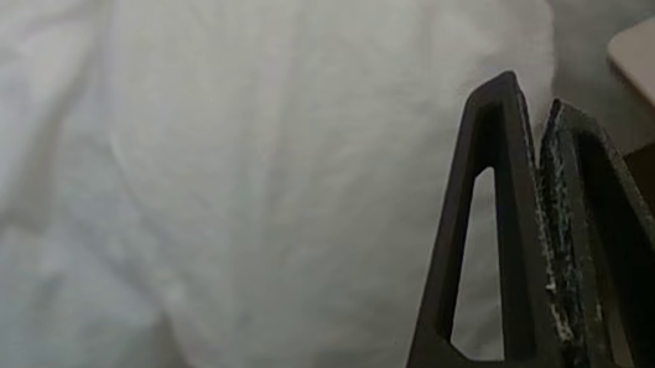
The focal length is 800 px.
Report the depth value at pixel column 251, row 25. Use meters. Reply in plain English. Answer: The camera is 0.552 metres from pixel column 251, row 25.
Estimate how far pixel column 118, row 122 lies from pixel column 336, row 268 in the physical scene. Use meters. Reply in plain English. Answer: Close to 0.170 metres.
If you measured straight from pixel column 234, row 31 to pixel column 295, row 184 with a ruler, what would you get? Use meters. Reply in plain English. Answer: That's roughly 0.110 metres.
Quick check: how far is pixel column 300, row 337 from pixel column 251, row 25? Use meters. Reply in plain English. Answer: Just about 0.213 metres.
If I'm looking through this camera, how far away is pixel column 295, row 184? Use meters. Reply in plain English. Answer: 0.540 metres from the camera.
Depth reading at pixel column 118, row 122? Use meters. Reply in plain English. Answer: Estimated at 0.549 metres.
